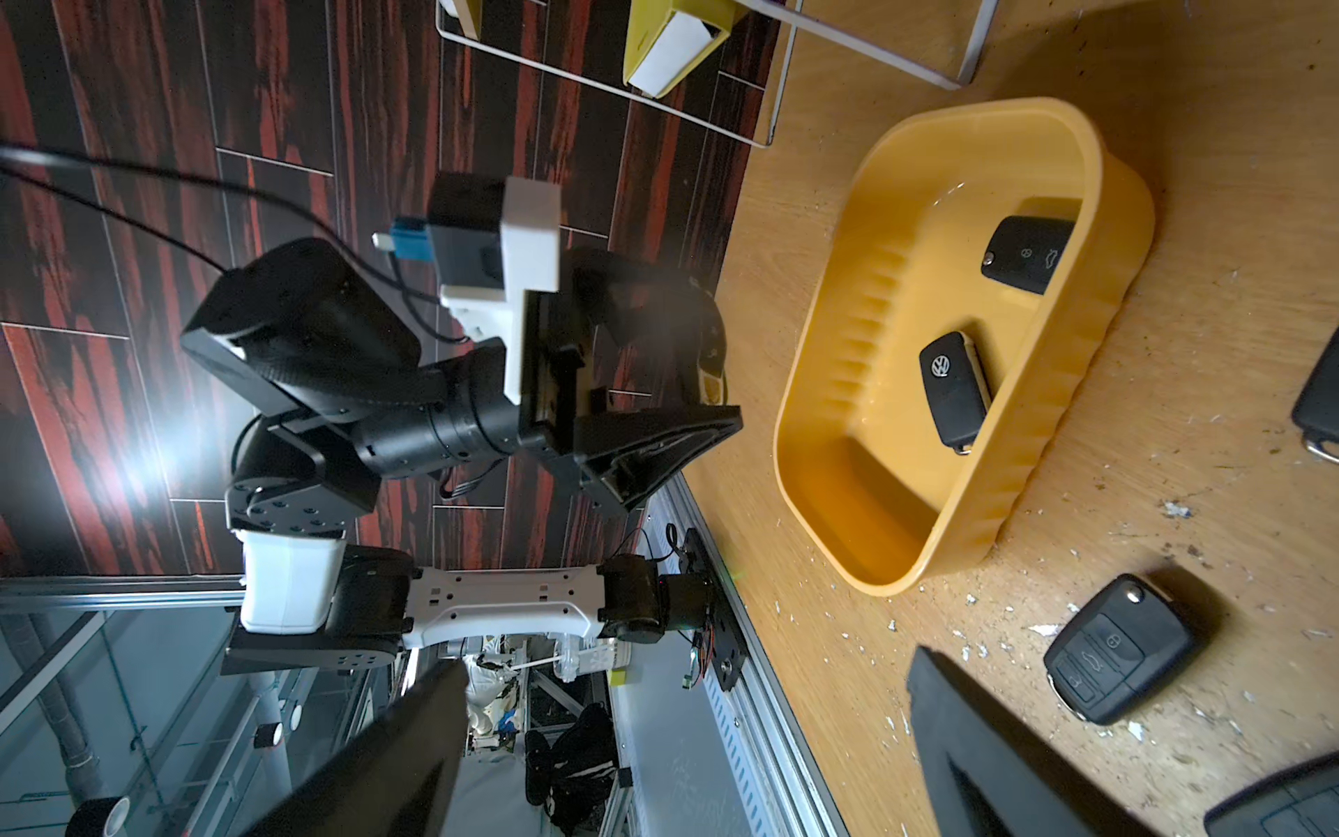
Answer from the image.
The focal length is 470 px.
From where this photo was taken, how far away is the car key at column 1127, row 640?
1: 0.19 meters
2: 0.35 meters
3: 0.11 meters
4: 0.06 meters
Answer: 1: 0.19 meters
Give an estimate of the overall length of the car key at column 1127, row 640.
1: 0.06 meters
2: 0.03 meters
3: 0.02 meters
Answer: 1: 0.06 meters
